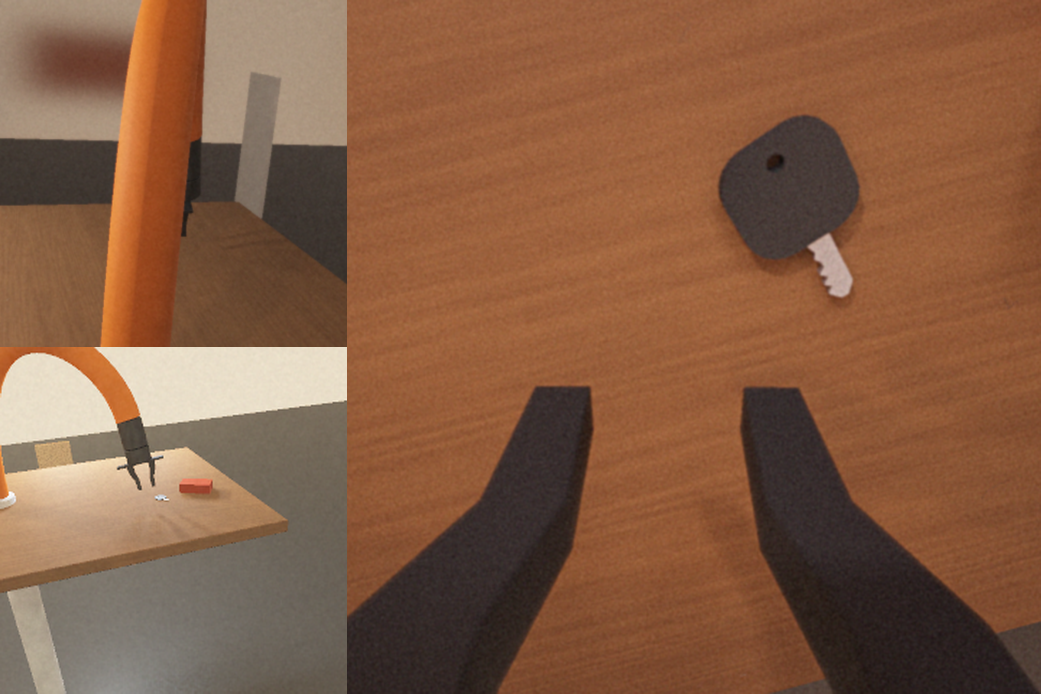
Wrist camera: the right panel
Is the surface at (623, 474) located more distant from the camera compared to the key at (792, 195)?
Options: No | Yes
Yes
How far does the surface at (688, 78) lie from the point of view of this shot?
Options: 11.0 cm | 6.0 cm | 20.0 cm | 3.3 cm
11.0 cm
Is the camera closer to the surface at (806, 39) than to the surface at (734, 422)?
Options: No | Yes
Yes
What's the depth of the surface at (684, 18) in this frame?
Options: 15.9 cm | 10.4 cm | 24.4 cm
10.4 cm
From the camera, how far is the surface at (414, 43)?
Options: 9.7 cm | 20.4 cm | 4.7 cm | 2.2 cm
9.7 cm
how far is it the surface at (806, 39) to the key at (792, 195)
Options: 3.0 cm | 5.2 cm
3.0 cm
